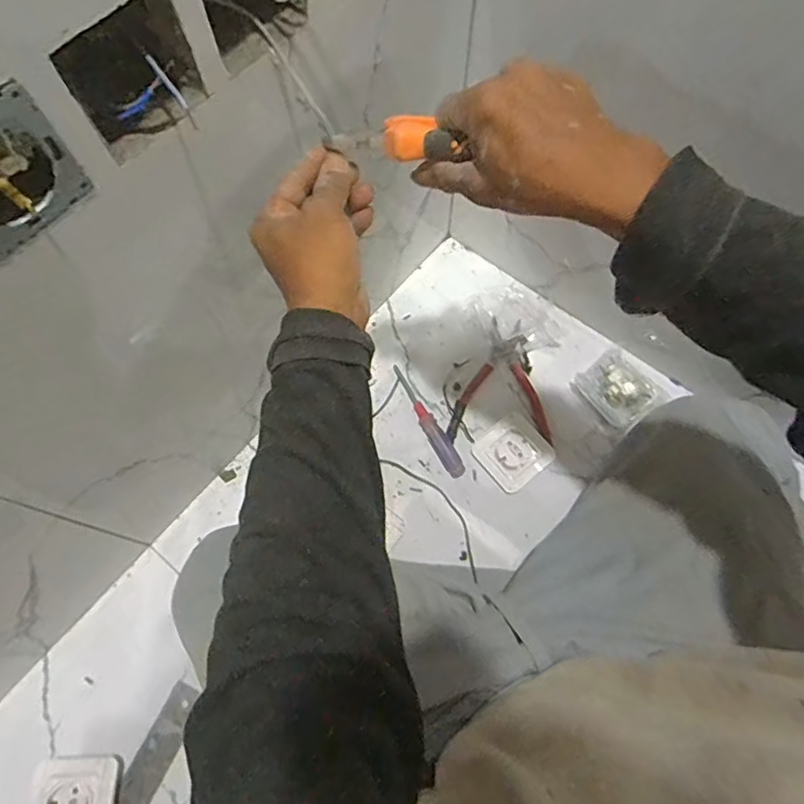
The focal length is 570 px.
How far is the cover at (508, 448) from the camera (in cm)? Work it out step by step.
Edge pixels: (490, 426), (534, 477)
True span ≈ 8.4 cm
Span in pixels = √((534 − 490)² + (477 − 426)²) = 67 px
Depth = focal length × true span / span in pixels = 570 × 8.4 / 67 = 71.5 cm
